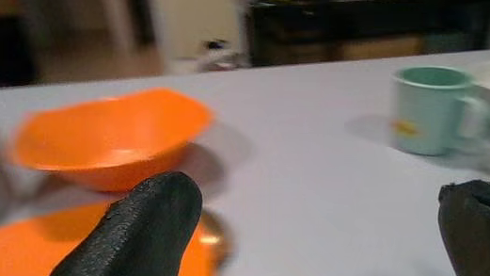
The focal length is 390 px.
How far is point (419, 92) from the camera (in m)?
0.383
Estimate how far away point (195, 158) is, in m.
0.423
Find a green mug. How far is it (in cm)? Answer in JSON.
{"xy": [439, 119], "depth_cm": 39.2}
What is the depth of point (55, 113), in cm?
40.9
